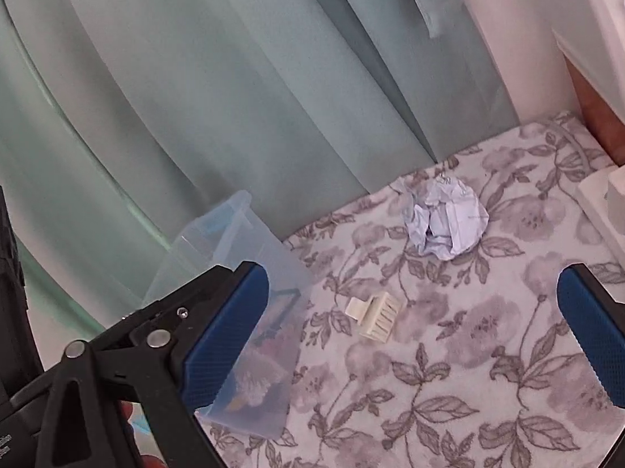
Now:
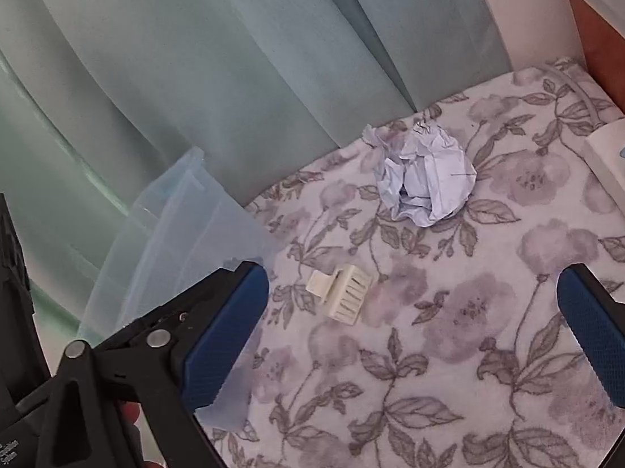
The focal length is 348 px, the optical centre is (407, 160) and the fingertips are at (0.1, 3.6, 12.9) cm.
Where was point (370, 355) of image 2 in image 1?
[400, 366]
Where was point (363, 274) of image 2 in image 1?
[395, 300]
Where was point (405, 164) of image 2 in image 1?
[430, 209]
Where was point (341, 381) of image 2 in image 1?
[375, 389]
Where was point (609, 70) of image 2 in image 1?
[601, 122]
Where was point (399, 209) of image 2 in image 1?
[425, 246]
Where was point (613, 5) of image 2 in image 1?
[597, 75]
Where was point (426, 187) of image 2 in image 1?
[447, 228]
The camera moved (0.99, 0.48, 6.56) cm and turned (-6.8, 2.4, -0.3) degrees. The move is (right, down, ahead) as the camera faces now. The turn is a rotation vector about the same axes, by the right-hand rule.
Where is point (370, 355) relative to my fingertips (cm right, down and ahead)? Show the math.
Same point in image 1: (400, 366)
Lens distortion: too large to triangulate
Depth by eye ~ 24.8 cm
Right of the camera ~ -3.0 cm
Down from the camera ~ 15.8 cm
Offset = (right, down, depth) - fingertips = (-3.0, 15.8, 24.8) - (0.1, 3.6, 12.9) = (-3.1, 12.2, 11.9) cm
Between the fingers? no
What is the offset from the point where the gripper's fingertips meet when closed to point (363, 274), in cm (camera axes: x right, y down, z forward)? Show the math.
Same point in image 1: (395, 300)
Lens distortion: too large to triangulate
Depth by eye ~ 29.4 cm
Right of the camera ~ -3.9 cm
Down from the camera ~ 10.1 cm
Offset = (right, down, depth) - fingertips = (-3.9, 10.1, 29.4) - (0.1, 3.6, 12.9) = (-4.0, 6.5, 16.5) cm
Between the fingers? no
